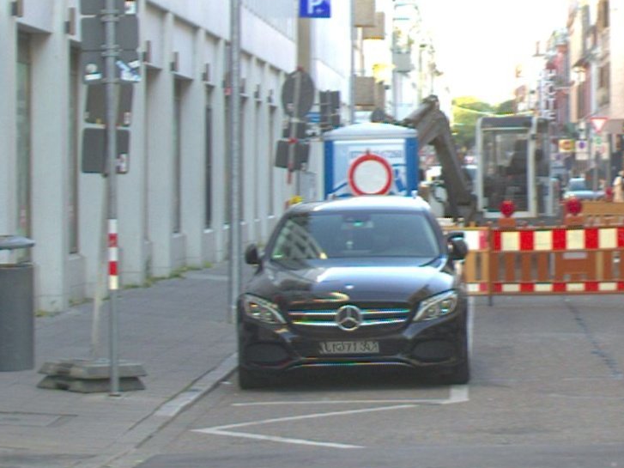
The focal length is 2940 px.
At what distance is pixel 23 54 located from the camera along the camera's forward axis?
93.3 ft

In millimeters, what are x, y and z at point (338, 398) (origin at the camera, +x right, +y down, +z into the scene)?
(192, 1192, 21520)

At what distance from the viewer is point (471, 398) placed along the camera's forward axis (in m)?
21.2

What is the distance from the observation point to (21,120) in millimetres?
28439

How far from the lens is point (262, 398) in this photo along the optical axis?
2185cm

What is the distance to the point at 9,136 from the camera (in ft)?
93.3

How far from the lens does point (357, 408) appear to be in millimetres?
20582

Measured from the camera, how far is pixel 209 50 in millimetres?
46411

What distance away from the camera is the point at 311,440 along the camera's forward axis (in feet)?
59.6

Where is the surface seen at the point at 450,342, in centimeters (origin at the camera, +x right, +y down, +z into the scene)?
(104, 81, 2221)

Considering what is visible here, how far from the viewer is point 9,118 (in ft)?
93.3
